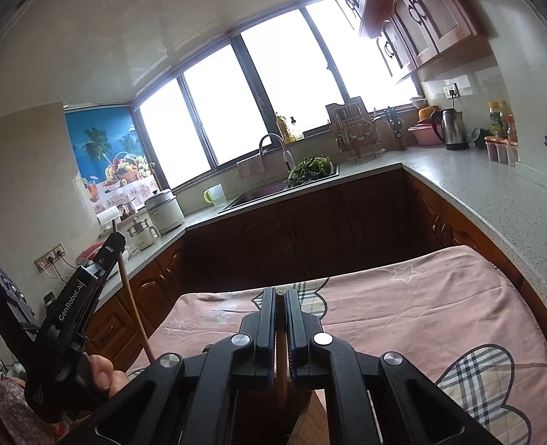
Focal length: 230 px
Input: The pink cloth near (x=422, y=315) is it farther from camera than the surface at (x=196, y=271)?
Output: no
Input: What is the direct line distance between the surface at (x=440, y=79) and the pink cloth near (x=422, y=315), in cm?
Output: Around 157.2cm.
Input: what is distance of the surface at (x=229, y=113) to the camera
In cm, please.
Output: 192.3cm or so.
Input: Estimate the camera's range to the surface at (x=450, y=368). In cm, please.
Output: It's about 18.3cm away.
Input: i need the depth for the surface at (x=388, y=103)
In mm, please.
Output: 1505mm, roughly.
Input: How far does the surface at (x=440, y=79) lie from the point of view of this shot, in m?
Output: The surface at (x=440, y=79) sits about 0.994m away.
